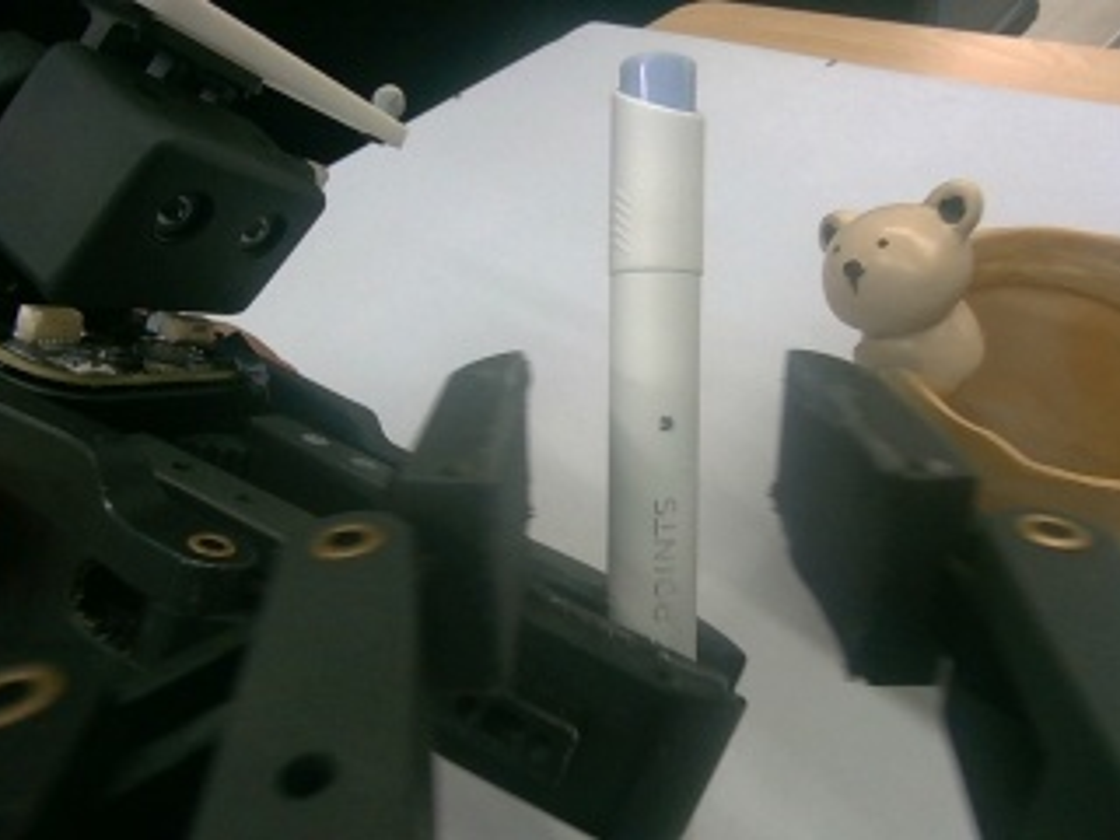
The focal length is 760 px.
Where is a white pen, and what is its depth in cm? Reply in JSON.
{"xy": [656, 117], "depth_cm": 9.4}
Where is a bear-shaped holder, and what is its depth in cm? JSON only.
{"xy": [897, 250], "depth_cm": 13.6}
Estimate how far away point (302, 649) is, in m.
0.06
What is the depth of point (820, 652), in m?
0.19
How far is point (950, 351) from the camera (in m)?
0.14
